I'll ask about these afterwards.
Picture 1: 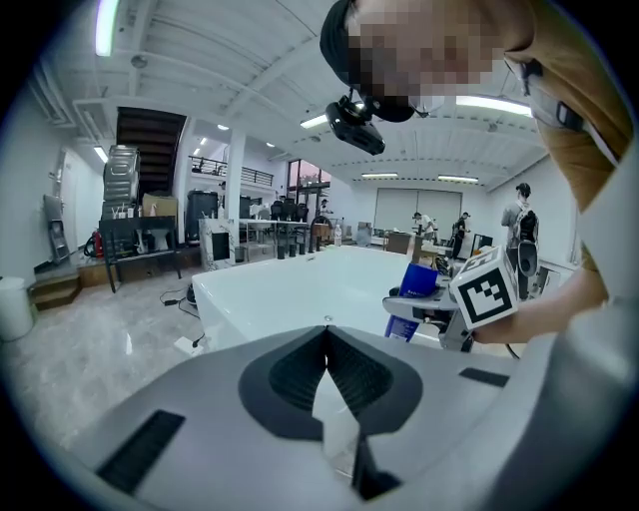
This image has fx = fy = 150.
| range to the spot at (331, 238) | 5.4 metres |
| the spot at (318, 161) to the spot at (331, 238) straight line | 2.6 metres |
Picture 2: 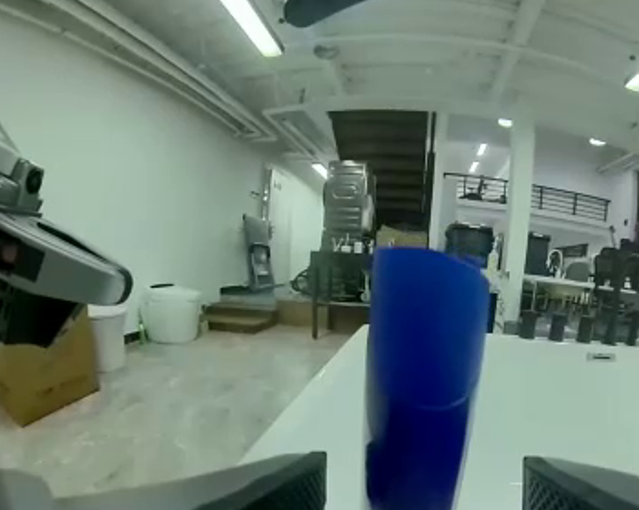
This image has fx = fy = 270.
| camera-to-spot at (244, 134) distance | 4.1 metres |
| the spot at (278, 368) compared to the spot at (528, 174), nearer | The spot at (278, 368) |
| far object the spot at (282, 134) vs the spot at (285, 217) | The spot at (285, 217) |
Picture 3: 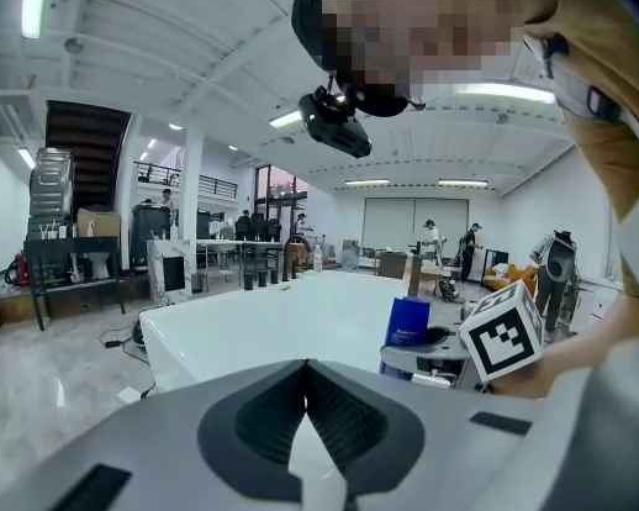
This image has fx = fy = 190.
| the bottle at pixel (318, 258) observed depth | 1.5 metres |
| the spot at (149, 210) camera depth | 2.0 metres |
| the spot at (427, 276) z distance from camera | 3.1 metres |
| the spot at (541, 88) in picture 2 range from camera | 2.2 metres |
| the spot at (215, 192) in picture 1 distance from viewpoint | 2.4 metres |
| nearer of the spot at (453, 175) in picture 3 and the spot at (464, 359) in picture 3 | The spot at (464, 359) in picture 3 |
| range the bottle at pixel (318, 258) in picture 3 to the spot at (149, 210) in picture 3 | 2.6 metres |
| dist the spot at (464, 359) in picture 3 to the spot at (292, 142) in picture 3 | 3.4 metres |
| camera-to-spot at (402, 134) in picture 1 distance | 2.4 metres |
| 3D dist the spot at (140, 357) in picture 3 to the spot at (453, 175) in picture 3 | 6.1 metres |
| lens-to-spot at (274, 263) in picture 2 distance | 5.4 metres |
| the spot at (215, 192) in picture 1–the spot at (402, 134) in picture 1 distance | 3.9 metres |
